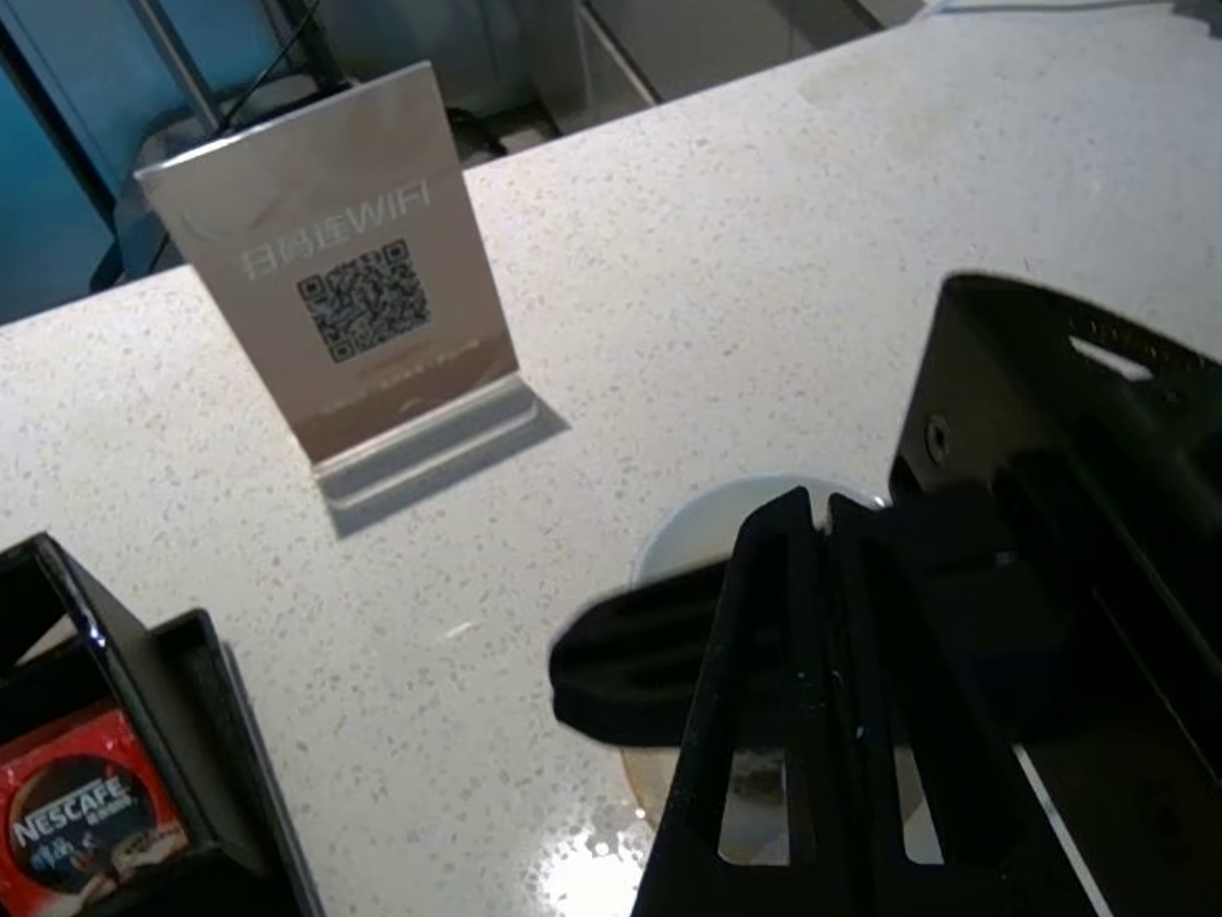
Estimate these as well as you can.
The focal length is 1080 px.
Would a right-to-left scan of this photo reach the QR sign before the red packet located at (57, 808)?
yes
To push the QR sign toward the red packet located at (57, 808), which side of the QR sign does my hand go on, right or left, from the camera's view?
right
